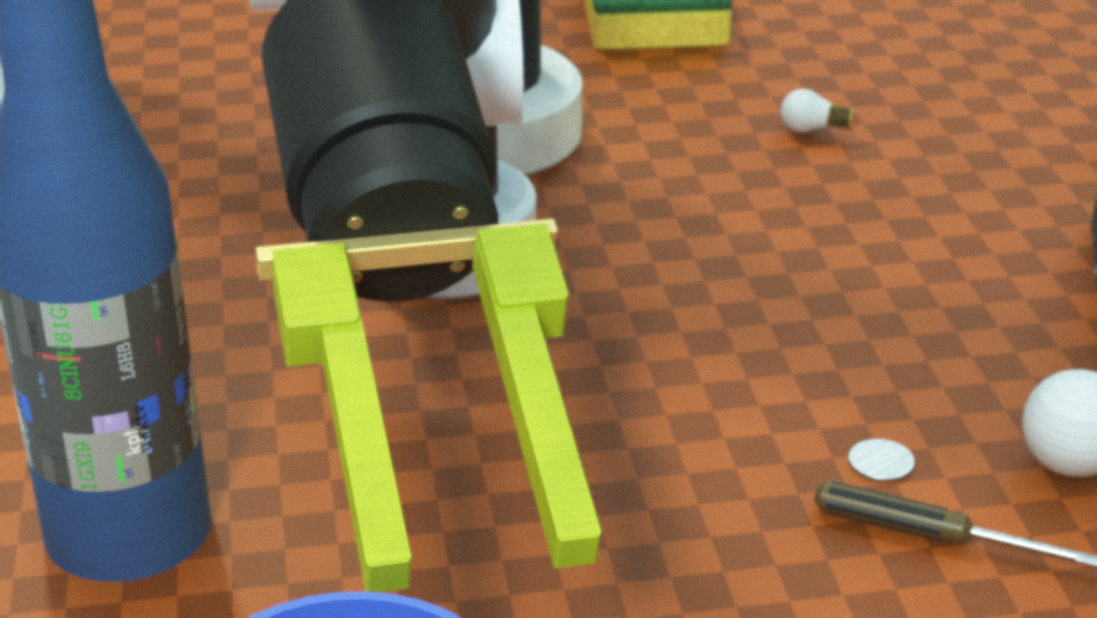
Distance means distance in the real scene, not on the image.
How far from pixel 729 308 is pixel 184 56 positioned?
14.69 inches

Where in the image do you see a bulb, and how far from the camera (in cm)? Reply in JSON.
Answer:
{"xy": [814, 113], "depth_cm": 92.7}

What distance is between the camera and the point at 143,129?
947mm

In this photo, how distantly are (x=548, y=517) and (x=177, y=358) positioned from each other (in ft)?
0.53

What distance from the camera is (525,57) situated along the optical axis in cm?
89.2

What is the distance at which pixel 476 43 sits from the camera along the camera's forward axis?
0.76 m

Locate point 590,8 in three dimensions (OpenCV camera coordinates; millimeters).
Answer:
(23, -165, 1033)

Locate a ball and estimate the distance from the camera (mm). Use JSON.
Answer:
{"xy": [1064, 423], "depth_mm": 683}

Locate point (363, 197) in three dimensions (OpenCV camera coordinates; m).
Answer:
(-0.058, -0.035, 0.593)

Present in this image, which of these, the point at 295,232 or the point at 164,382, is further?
the point at 295,232

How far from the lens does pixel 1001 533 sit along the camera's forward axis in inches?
26.20

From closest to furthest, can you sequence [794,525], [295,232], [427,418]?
[794,525], [427,418], [295,232]

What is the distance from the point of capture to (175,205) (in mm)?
881

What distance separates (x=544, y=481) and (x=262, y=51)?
0.21 m

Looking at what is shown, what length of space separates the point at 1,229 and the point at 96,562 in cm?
13.1

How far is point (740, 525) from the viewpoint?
683 millimetres

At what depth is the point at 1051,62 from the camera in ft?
3.31

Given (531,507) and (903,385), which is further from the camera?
(903,385)

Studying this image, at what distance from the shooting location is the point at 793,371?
0.77 m
